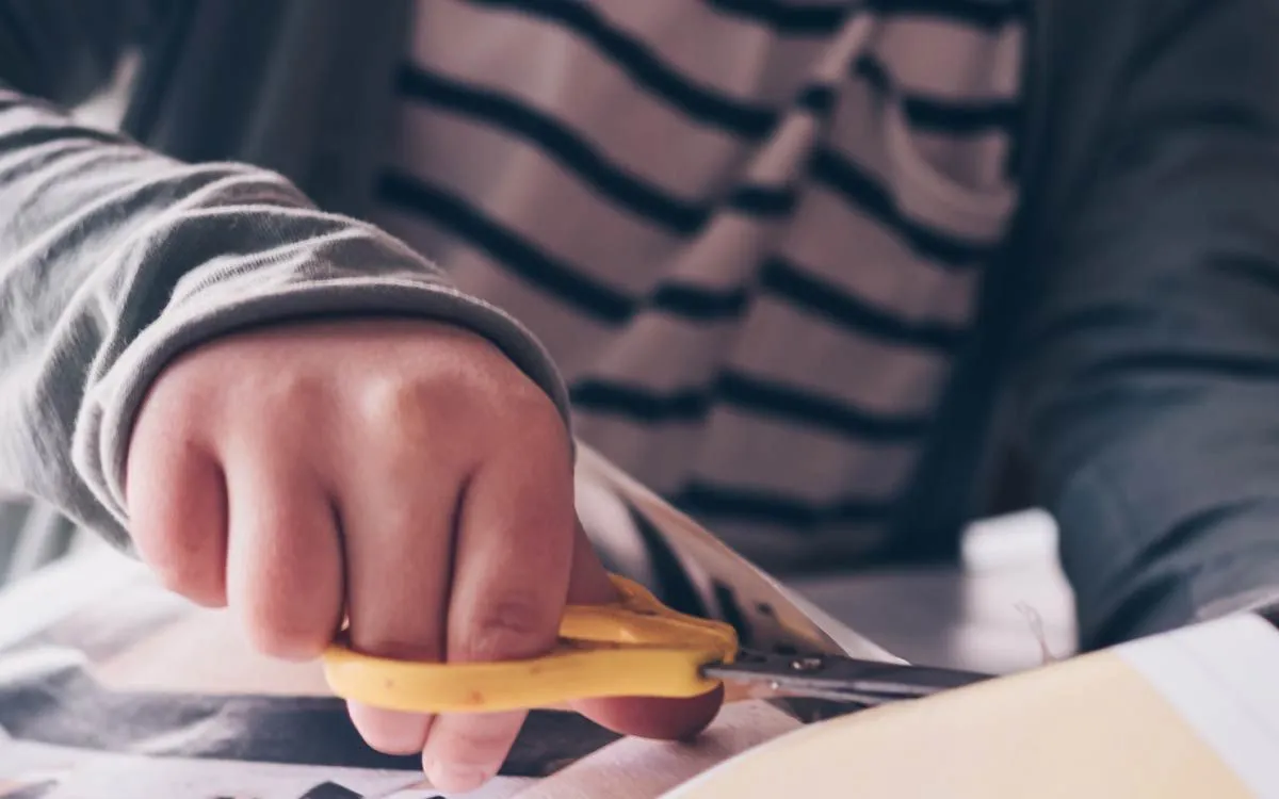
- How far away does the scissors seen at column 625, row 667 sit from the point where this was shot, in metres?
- 0.314 m.
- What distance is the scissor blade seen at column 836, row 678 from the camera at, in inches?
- About 13.0 in from the camera.
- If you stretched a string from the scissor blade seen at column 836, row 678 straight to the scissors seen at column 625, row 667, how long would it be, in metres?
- I'd say 0.043 m.
